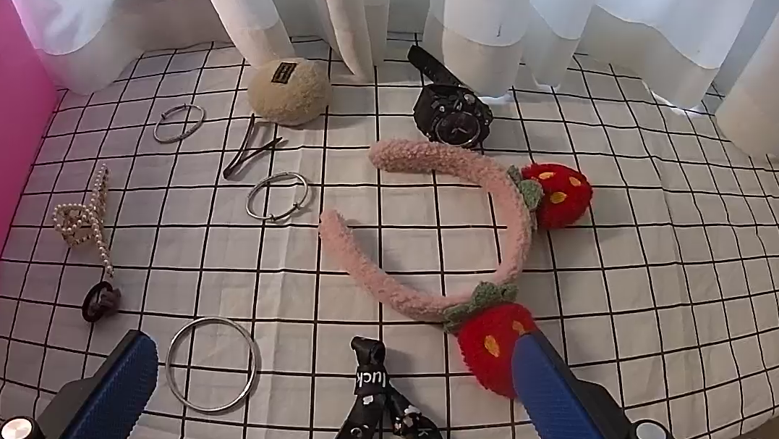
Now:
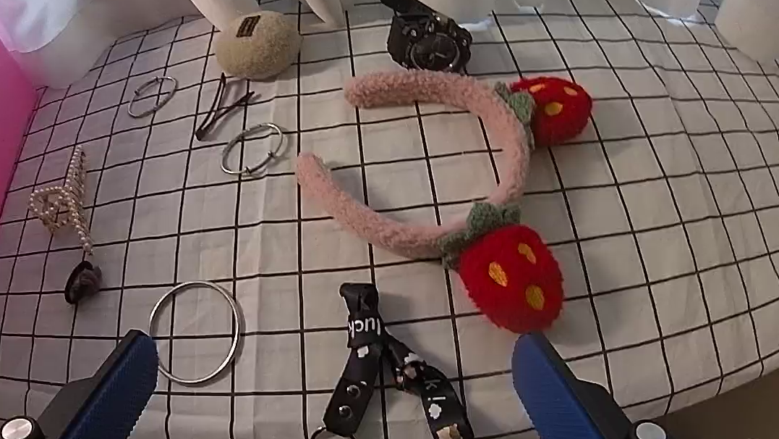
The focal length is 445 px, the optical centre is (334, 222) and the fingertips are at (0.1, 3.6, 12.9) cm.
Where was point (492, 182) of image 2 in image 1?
[494, 258]
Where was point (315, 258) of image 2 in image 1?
[330, 310]
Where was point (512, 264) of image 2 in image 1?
[505, 337]
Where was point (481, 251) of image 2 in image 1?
[480, 324]
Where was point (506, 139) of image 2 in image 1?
[512, 220]
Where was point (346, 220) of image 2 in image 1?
[363, 280]
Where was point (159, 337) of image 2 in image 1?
[177, 365]
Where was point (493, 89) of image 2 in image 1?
[507, 172]
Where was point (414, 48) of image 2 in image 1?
[440, 122]
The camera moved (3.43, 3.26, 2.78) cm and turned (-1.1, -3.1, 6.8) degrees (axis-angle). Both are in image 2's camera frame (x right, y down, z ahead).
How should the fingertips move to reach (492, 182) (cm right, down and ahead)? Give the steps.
Match in image 1: (494, 258)
Lens distortion: small
Corrected for the turn = (494, 258) rotated by (1.1, 3.1, -6.8) degrees = (524, 229)
Shift in y = 229 - 182 = 47 px
Pixels from centre = 229 - 222 = 7 px
Depth = (focal length * move down - pixels from centre * move ahead) / shift = (445 * 3.26 - 7 * 2.78) / 47 = (1450.7 - 19.46) / 47 = 1431.24 / 47 = 30.5 cm
Right of the camera ≈ 11.3 cm
Down from the camera ≈ -2.8 cm
From the fingertips = (right, down, depth) - fingertips = (11.3, -2.8, 30.5) - (0.1, 3.6, 12.9) = (11.2, -6.4, 17.6) cm
Between the fingers? no
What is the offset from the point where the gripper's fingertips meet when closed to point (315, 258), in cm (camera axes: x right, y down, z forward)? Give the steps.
Match in image 1: (330, 310)
Lens distortion: small
Corrected for the turn = (330, 310) rotated by (1.1, 3.1, -6.8) degrees = (364, 300)
Shift in x = 364 - 315 = 49 px
Pixels from centre = 364 - 334 = 30 px
Depth = (focal length * move right - pixels from centre * move ahead) / shift = (445 * 3.43 - 30 * 2.78) / 49 = (1526.35 - 83.4) / 49 = 1442.95 / 49 = 29.4 cm
Right of the camera = (x - centre x) * depth / focal length = (315 - 334) * 29.4 / 445 = -1.3 cm
Down from the camera = (y - centre y) * depth / focal length = (258 - 222) * 29.4 / 445 = 2.4 cm
From the fingertips = (right, down, depth) - fingertips = (-1.3, 2.4, 29.4) - (0.1, 3.6, 12.9) = (-1.4, -1.2, 16.5) cm
Between the fingers? no
